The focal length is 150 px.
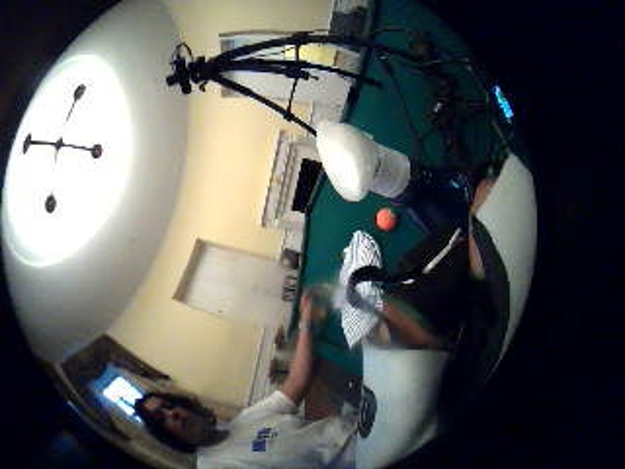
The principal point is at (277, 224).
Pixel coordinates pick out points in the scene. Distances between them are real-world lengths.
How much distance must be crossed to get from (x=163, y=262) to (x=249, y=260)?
2.122 meters

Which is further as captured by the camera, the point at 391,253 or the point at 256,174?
the point at 256,174

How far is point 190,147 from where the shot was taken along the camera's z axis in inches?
124.60

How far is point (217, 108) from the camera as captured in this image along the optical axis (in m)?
3.041

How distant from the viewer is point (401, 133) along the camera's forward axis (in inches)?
12.63

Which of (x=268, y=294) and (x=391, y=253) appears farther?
(x=268, y=294)

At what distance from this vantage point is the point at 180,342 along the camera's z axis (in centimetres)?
177.1

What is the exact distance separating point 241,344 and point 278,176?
3355 mm

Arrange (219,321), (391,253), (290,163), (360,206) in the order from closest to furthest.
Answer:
(391,253) < (360,206) < (219,321) < (290,163)

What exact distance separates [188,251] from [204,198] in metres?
1.334

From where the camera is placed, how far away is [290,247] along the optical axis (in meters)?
3.403

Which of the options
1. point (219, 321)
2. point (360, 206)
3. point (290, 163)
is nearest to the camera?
point (360, 206)

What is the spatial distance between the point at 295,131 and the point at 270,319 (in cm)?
406.8

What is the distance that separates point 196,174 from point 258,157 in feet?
5.104

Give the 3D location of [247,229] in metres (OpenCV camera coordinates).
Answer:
(-0.680, 0.122, 3.379)

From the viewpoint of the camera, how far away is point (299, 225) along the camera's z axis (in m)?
3.372

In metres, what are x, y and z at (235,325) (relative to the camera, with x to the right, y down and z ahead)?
(-0.750, 1.821, 2.334)

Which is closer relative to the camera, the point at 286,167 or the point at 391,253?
the point at 391,253

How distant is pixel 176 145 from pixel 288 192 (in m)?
2.955

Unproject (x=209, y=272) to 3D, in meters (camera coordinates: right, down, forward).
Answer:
(-1.479, 1.069, 3.069)

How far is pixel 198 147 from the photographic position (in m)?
3.173

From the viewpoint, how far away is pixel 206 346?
186.4 cm

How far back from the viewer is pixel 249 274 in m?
3.228
